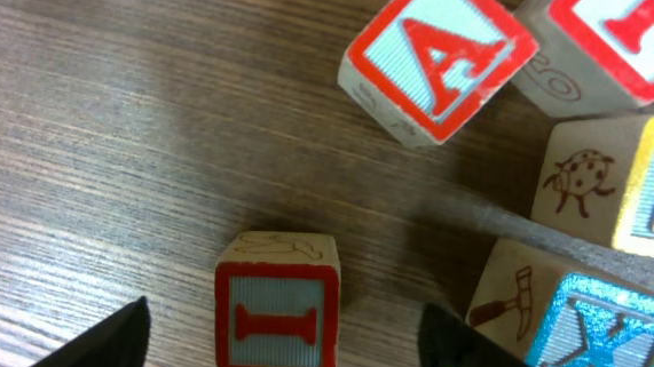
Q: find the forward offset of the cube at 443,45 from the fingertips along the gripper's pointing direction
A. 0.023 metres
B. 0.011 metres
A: B
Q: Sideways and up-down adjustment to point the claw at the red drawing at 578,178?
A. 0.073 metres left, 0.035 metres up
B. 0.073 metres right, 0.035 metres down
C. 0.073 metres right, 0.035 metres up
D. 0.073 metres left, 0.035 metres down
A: C
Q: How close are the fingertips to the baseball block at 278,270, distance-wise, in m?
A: 0.019 metres
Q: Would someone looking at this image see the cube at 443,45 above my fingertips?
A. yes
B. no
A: A
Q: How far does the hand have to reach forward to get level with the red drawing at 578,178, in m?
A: 0.012 metres
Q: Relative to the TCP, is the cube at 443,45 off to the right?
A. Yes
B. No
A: A
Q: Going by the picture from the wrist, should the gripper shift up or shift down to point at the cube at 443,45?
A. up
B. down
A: A
